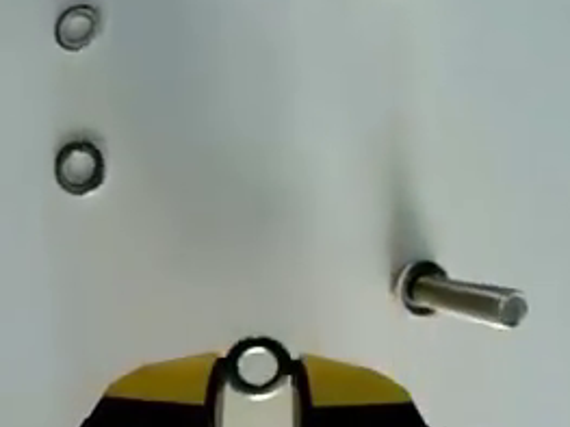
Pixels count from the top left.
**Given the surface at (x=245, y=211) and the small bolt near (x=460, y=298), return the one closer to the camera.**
the small bolt near (x=460, y=298)

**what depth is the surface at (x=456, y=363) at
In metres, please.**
0.15 m

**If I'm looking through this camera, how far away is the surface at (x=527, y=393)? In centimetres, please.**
16 cm

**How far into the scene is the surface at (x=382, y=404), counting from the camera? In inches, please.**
3 in

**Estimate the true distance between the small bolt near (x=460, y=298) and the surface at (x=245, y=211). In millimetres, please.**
72 mm

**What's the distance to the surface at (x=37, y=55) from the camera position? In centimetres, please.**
14 cm

